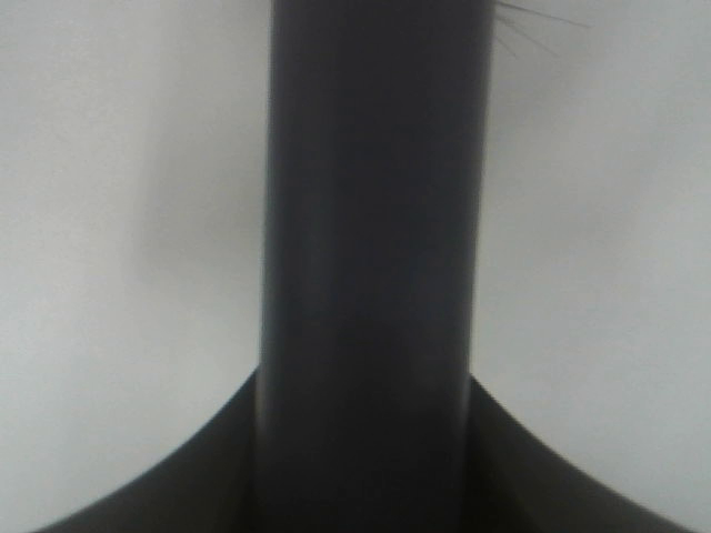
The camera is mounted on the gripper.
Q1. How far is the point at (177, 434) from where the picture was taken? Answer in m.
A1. 0.207 m

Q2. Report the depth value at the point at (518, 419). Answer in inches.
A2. 3.4 in

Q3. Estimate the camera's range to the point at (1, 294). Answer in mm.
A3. 176 mm

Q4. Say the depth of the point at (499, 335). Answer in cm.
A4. 21.8 cm

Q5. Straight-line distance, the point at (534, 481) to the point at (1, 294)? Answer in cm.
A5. 17.1 cm

